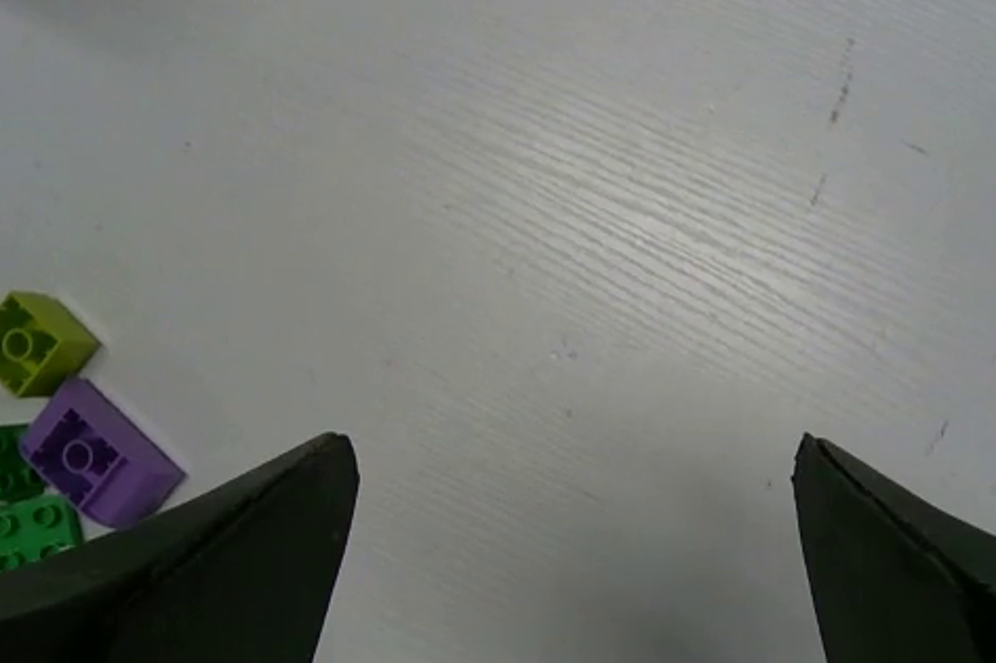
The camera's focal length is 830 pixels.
**Is the yellow-green lego located at x=34, y=346 positioned on the right of my jaws?
a) Yes b) No**
b

**If the goal is to move the gripper toward the purple lego located at x=83, y=445, is the correct sideways direction left or right?
a) right b) left**
b

